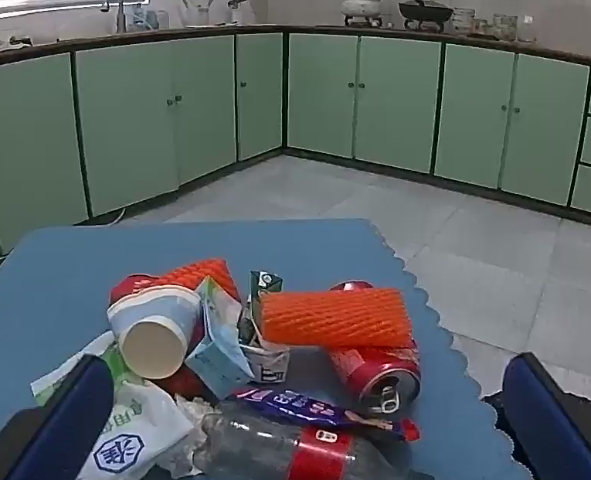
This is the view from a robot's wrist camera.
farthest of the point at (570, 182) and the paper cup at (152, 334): the point at (570, 182)
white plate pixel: no white plate in view
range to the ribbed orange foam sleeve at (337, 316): 1.4 ft
